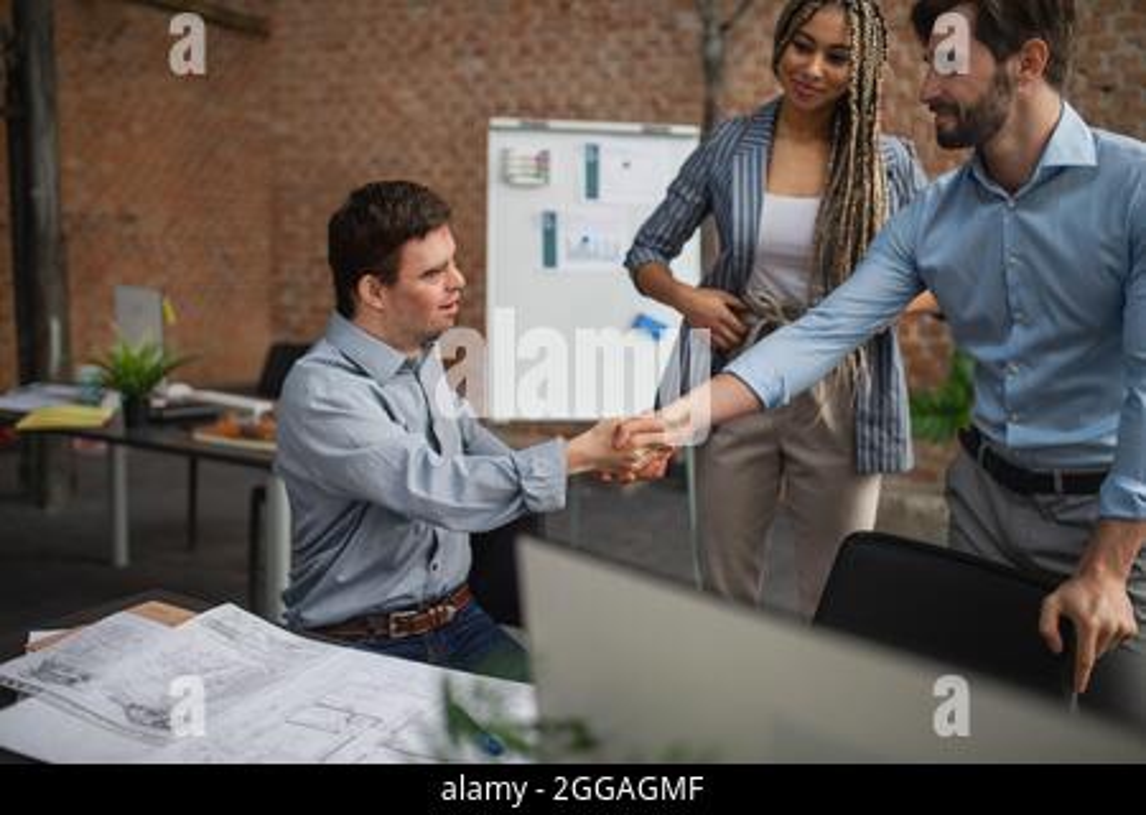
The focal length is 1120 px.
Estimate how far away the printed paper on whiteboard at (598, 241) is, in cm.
518.4
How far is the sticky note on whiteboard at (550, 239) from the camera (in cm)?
519.5
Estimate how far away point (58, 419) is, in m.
3.322
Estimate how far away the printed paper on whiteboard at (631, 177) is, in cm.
513.1
